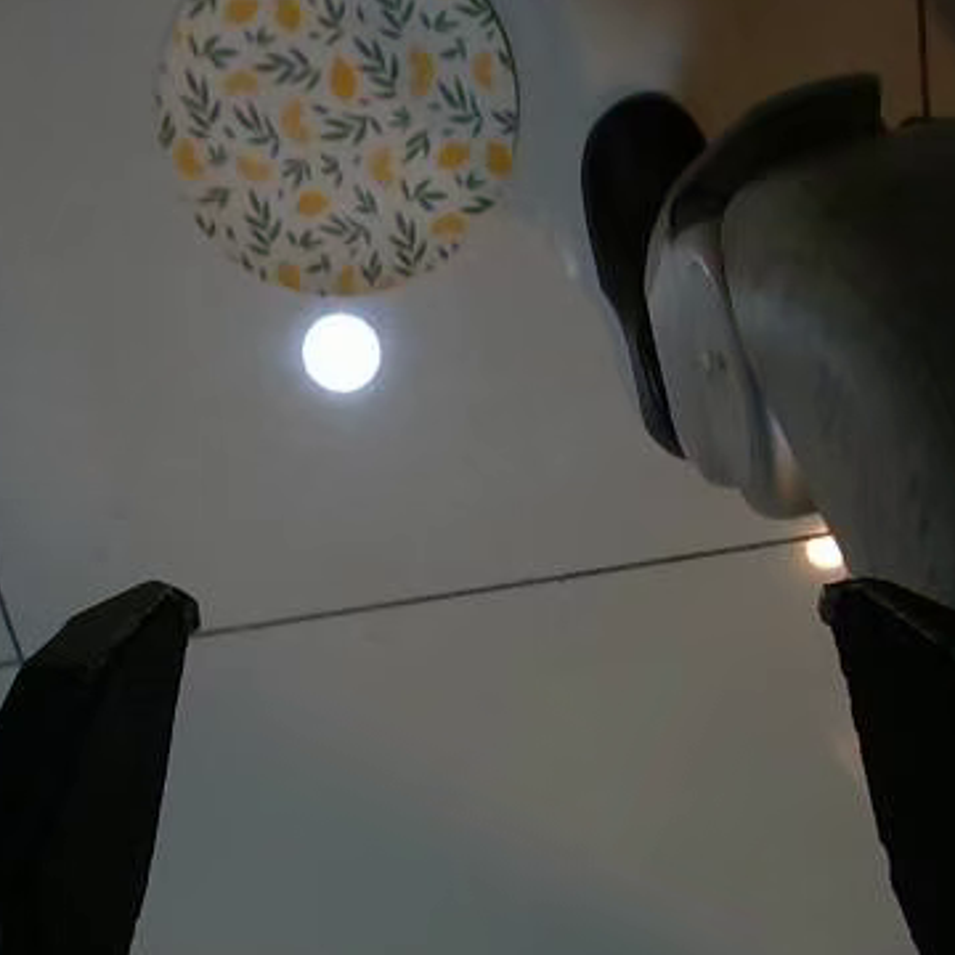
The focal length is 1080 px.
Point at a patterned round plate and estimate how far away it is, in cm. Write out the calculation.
Location: (343, 104)
Edges: (176, 176), (505, 29)
Size in the image = sqrt((505 - 176)**2 + (176 - 29)**2) = 360 px
Real size ~ 19.7 cm
Depth = focal length * real size / size in the image = 1080 * 19.7 / 360 = 59.1 cm
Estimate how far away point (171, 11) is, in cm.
57.8
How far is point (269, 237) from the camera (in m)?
0.61
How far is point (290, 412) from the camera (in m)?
0.64
